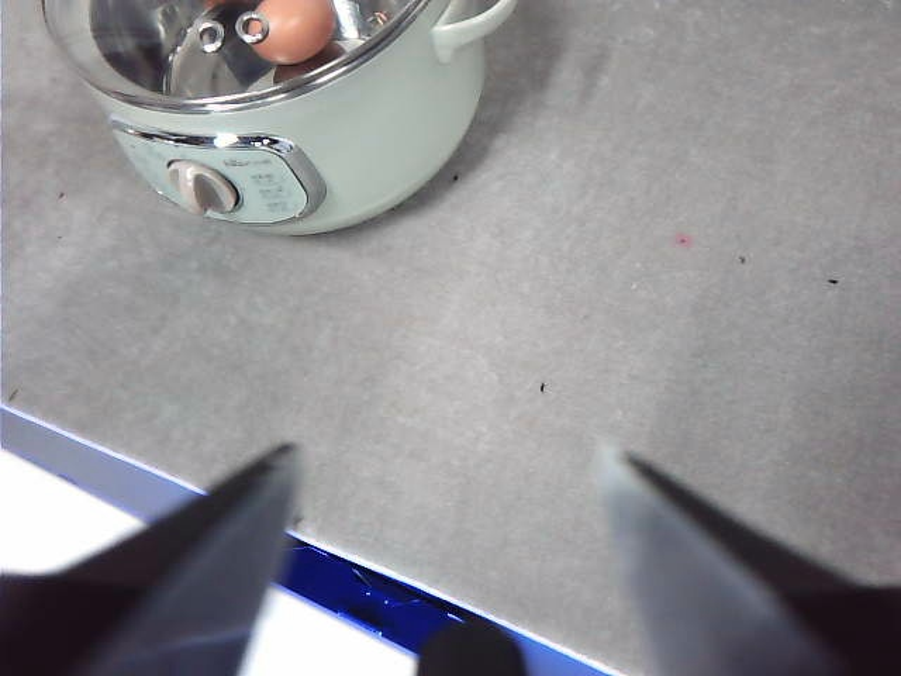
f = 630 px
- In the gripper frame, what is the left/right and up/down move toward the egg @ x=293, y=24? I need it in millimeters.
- 100 mm left; 108 mm up
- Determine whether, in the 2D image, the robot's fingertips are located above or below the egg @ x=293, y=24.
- below
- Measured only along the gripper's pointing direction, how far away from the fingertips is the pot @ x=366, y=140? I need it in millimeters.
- 256 mm
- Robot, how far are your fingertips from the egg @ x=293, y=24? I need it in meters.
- 0.343 m
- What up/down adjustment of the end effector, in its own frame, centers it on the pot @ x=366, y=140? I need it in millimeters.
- 46 mm up
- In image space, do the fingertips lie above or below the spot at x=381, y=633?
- above
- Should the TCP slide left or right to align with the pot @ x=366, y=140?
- left
